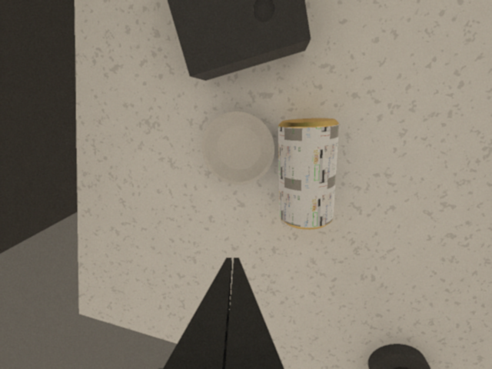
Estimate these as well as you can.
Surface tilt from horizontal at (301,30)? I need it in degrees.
0
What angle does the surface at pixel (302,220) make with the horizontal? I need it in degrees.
12
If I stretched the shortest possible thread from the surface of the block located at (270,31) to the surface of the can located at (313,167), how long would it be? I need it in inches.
2.7
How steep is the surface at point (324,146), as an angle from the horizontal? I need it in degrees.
25
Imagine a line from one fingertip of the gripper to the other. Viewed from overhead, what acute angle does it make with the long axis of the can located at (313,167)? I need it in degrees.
86
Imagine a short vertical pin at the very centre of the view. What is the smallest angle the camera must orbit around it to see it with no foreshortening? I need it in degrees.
70
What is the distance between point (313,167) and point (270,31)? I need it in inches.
5.4
